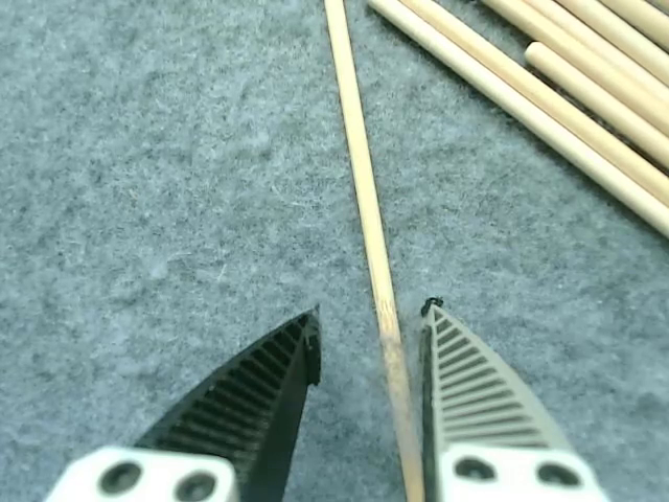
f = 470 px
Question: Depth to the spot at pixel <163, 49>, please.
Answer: 15.2 cm

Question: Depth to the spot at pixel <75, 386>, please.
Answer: 14.8 cm

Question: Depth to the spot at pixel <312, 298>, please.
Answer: 13.8 cm

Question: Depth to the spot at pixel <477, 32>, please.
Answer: 13.8 cm

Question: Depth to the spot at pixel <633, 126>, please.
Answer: 12.5 cm

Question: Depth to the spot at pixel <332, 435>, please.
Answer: 13.4 cm

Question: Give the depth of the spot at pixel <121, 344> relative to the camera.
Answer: 14.6 cm

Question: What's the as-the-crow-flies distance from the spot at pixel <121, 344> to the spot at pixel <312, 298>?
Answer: 6.1 cm

